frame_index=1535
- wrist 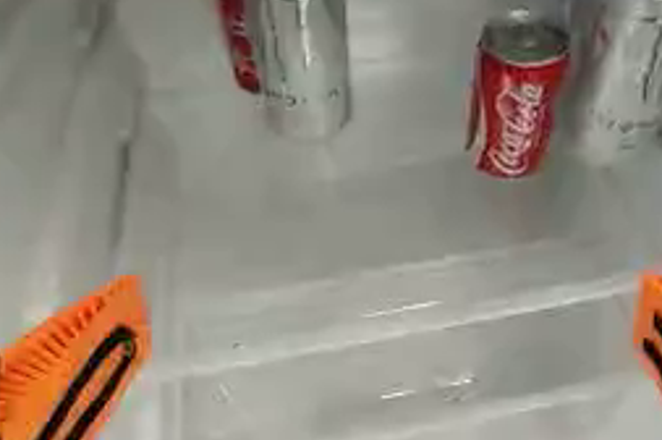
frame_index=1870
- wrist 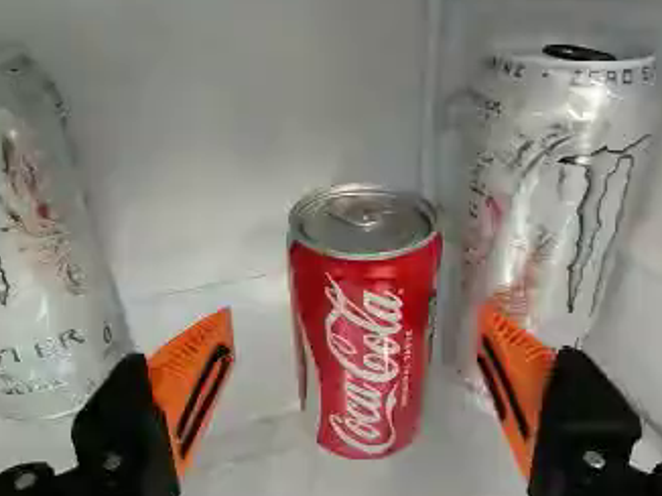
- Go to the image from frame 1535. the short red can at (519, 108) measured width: 0.049m
